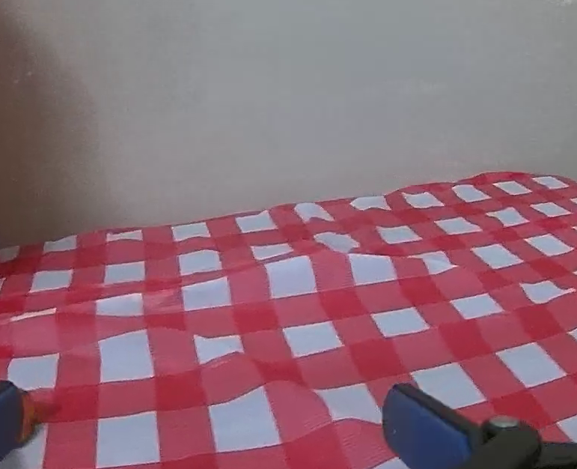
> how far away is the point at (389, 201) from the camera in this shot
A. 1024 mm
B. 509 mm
B
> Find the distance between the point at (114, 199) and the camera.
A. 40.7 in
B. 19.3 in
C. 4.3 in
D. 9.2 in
B
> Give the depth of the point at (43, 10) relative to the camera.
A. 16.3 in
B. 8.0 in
A
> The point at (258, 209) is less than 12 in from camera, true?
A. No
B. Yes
A
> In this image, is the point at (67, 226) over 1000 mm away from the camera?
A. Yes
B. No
B
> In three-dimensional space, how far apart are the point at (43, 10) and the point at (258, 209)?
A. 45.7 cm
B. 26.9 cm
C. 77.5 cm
B
